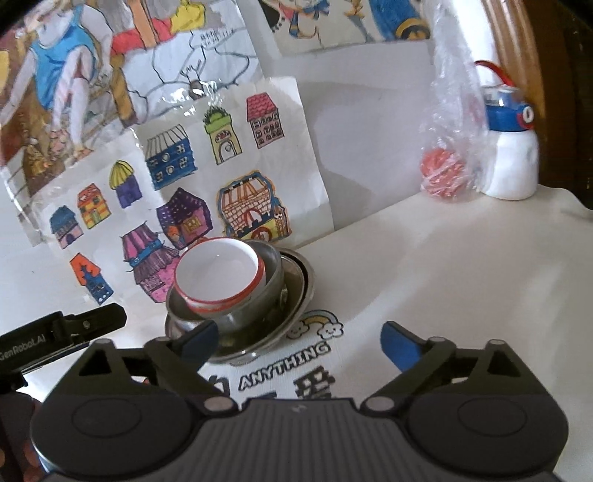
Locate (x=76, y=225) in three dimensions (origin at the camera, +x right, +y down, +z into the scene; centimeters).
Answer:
(-27.9, -4.0, 25.8)

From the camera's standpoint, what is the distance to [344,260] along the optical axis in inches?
12.56

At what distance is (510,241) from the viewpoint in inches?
9.55

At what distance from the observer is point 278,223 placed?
344 millimetres

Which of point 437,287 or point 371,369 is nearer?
point 371,369

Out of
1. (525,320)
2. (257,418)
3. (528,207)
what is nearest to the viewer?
(257,418)

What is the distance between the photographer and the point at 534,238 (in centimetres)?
22.9

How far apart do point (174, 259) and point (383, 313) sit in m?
0.255

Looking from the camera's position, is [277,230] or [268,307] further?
[277,230]

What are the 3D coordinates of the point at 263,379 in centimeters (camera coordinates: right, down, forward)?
(-3.1, 10.5, 22.0)

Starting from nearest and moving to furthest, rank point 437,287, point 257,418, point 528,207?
1. point 257,418
2. point 437,287
3. point 528,207

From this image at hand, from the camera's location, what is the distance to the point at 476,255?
25.0cm

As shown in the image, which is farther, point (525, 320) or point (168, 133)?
point (168, 133)

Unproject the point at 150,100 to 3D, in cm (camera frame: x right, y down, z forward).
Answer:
(-16.4, -17.3, 23.3)

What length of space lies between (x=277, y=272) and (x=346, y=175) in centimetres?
17.7

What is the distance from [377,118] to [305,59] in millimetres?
125

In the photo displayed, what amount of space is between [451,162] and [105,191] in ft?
1.401

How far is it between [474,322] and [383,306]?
0.288 feet

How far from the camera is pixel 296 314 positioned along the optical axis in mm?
230

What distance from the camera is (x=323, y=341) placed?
236 mm

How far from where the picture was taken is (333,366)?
21.1 centimetres

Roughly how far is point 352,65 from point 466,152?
180 mm

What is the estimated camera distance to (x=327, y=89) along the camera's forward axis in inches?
11.46
